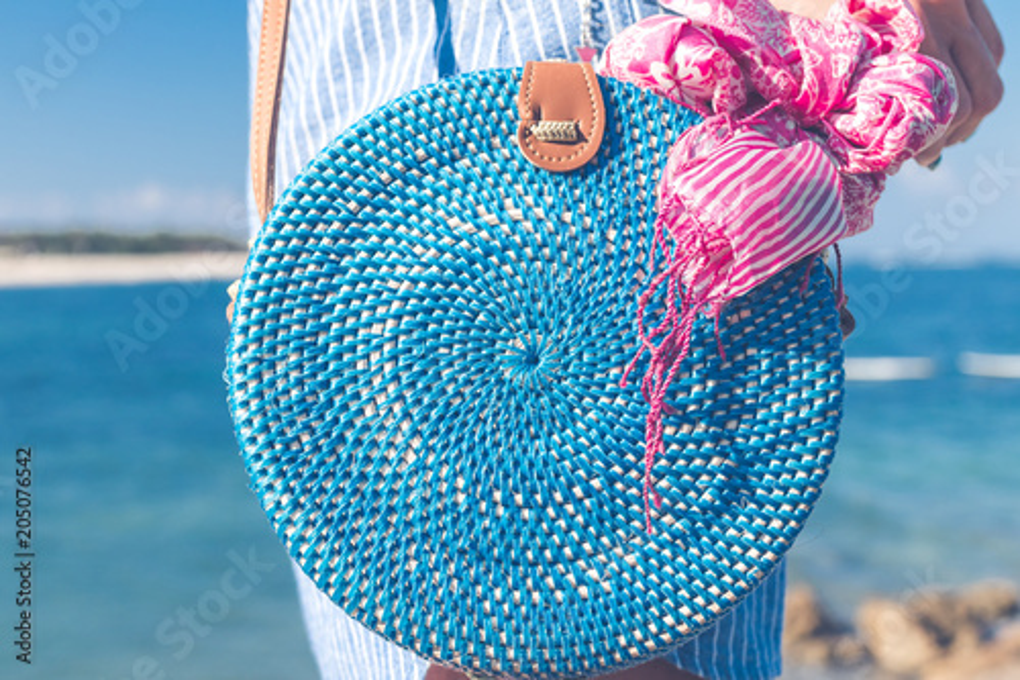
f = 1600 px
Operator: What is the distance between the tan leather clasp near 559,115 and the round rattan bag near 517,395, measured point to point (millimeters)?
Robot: 93 mm
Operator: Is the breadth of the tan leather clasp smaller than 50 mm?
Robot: yep
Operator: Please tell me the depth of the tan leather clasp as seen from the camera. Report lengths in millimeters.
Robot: 530 mm
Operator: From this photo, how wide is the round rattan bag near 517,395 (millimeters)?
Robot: 200 mm
